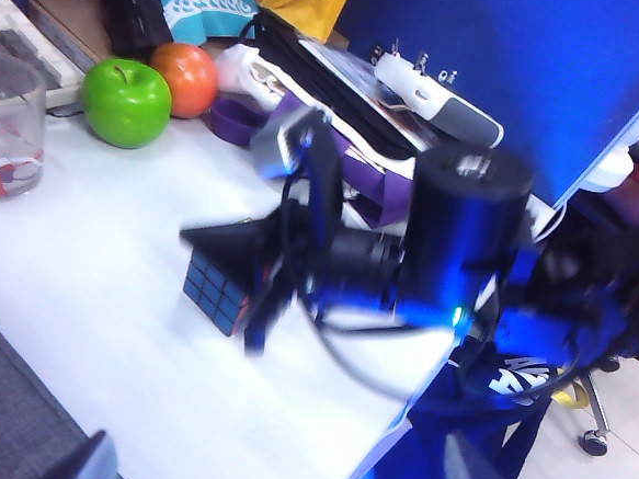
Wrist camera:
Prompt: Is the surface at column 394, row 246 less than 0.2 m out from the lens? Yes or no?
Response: no

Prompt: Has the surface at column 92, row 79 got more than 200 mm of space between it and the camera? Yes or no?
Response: yes

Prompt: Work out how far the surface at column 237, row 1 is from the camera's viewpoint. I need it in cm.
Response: 67.2 cm

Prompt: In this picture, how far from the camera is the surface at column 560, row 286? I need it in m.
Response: 0.274 m

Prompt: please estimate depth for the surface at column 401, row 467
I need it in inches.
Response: 41.2 in

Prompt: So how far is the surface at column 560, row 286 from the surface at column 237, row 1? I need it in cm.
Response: 58.0 cm

